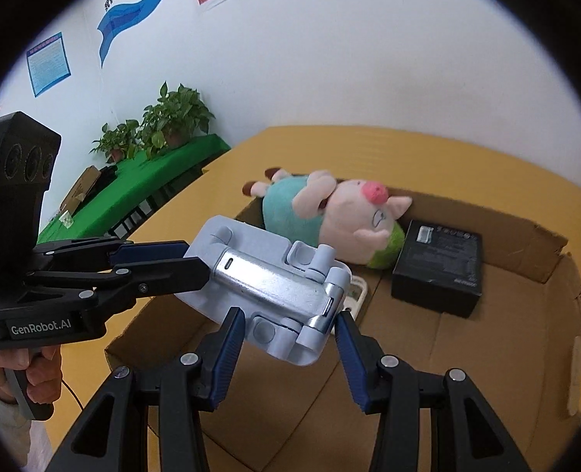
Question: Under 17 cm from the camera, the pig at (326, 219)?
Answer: No

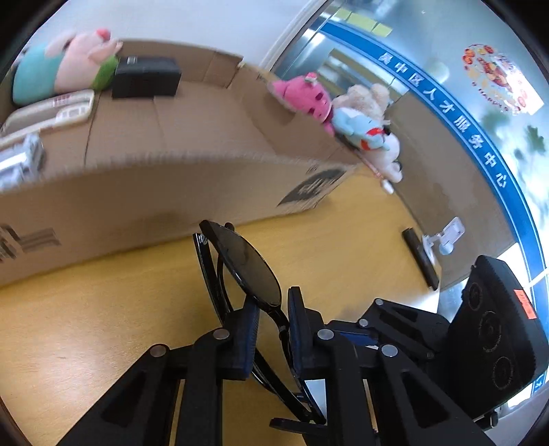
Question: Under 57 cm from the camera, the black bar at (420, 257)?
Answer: Yes

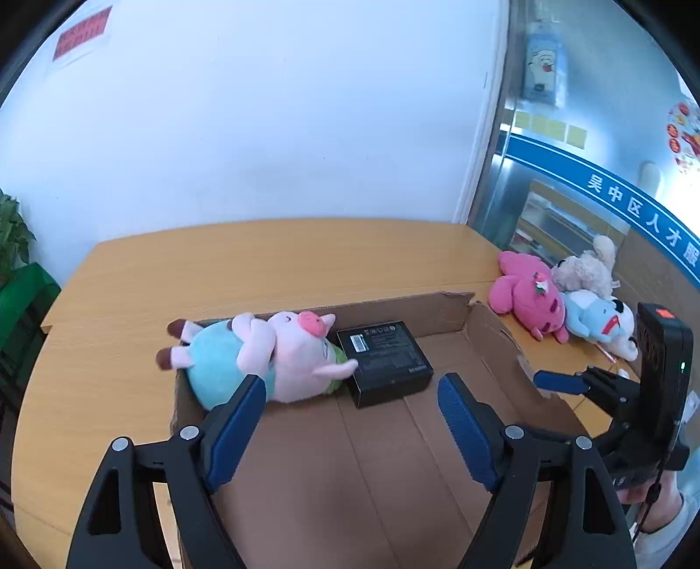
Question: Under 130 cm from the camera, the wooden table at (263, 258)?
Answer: Yes

